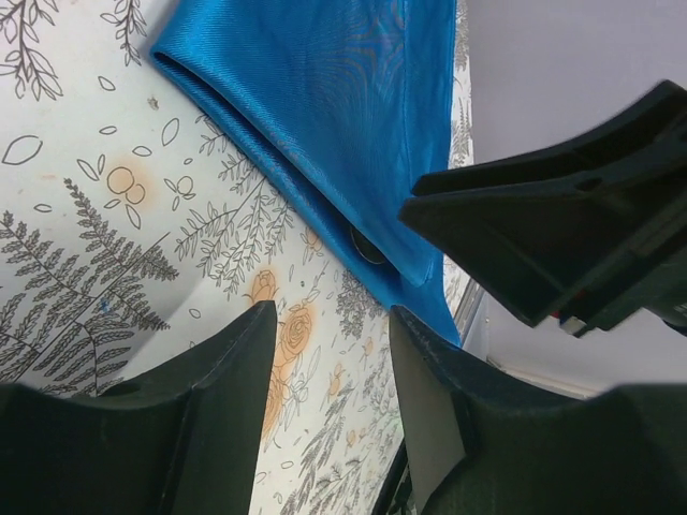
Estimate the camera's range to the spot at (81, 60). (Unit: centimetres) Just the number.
11.3
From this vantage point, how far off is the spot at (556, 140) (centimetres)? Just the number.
45.1
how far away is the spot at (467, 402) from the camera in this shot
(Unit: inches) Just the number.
2.6
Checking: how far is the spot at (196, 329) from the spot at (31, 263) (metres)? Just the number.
0.065
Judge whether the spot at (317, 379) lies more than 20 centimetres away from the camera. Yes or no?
Yes.
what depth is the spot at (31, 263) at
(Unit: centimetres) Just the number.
11.1
